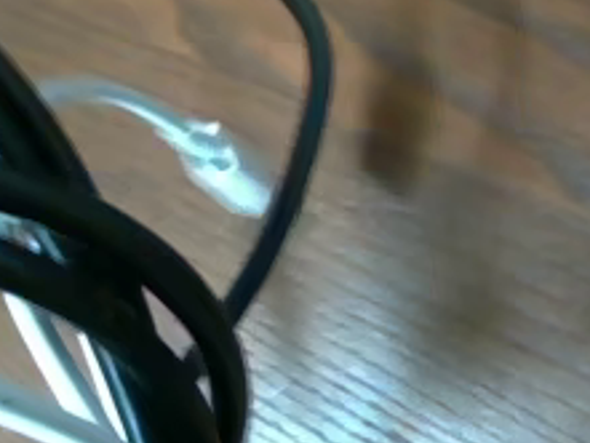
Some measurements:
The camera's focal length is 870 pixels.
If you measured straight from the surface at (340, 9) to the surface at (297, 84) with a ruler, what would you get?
Around 0.018 metres
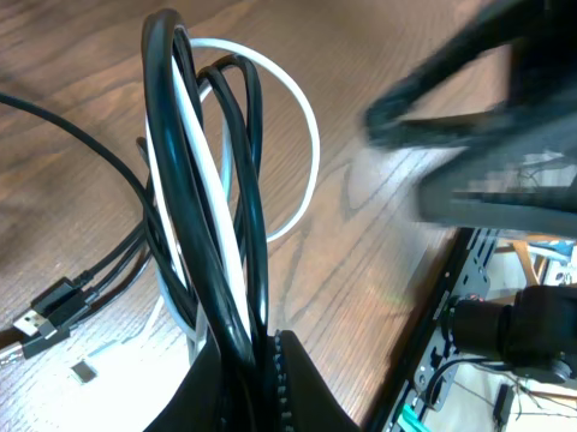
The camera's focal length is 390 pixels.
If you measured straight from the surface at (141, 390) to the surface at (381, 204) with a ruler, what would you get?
Around 0.318 metres
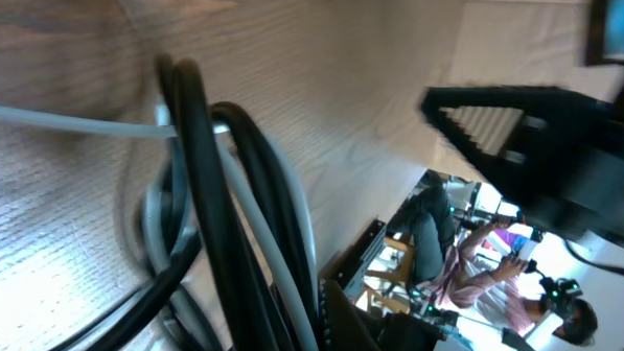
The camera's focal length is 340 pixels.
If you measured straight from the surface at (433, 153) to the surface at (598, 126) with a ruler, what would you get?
Around 0.729 metres
